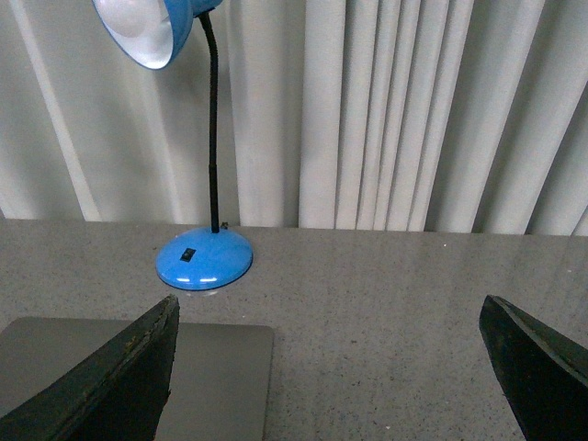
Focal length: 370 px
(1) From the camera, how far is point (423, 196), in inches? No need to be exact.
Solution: About 23 inches.
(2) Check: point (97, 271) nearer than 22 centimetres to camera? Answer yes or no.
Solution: no
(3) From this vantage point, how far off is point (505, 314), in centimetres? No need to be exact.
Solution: 9 centimetres, roughly.
